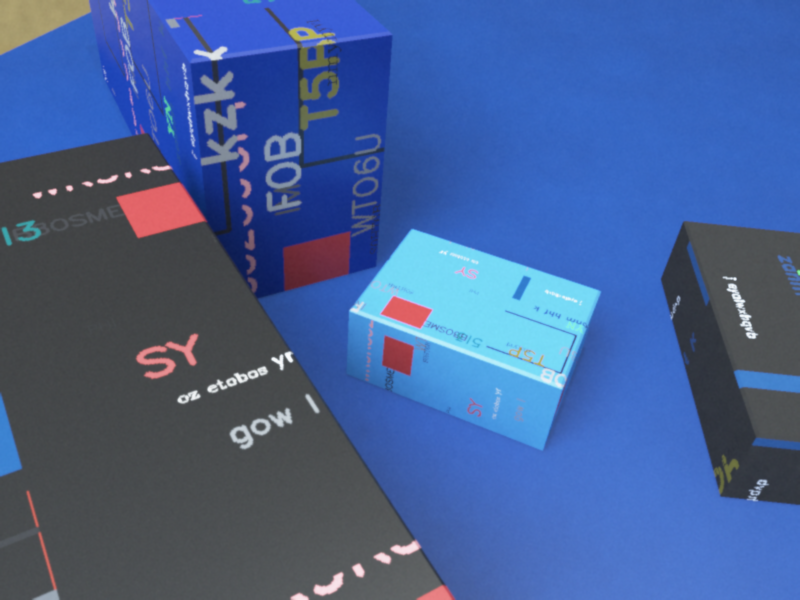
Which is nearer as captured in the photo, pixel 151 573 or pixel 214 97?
pixel 151 573

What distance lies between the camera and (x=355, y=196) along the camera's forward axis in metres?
0.260

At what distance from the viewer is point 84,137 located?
0.338 m

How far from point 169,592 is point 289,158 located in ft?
0.471

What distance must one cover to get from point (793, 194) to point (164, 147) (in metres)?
0.268

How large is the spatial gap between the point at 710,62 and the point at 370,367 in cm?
32.0

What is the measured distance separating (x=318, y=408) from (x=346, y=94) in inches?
4.42

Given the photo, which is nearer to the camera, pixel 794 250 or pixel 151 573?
pixel 151 573

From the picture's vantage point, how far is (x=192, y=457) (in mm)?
147

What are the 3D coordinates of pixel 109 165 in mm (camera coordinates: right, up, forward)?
(-81, 37, 217)

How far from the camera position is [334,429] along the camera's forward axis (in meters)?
0.154

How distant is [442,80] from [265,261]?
0.617 ft

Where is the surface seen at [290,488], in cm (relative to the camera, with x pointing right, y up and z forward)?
(-2.0, -3.5, 14.3)

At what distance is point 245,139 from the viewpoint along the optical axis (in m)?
0.227

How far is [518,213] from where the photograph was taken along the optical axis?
32.0 centimetres

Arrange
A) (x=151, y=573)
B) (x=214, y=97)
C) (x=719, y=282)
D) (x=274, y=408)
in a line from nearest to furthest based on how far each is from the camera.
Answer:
(x=151, y=573) < (x=274, y=408) < (x=214, y=97) < (x=719, y=282)

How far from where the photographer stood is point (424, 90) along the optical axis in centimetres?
39.4

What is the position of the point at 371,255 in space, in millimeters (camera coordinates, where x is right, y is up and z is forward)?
(-10, 16, 281)

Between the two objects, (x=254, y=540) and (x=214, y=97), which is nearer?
(x=254, y=540)

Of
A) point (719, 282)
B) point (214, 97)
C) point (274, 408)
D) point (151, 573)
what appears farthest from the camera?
point (719, 282)

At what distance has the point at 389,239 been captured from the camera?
30.0 centimetres

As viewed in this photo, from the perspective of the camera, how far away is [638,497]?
8.66 inches

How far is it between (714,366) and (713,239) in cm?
5.3
